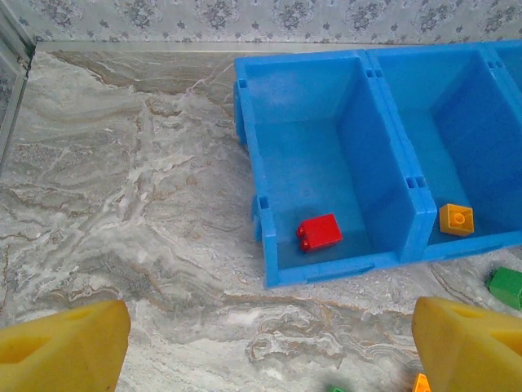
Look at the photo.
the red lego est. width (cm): 4.4
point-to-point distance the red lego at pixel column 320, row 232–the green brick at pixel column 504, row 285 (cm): 22.4
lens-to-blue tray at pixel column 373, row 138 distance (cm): 35.2
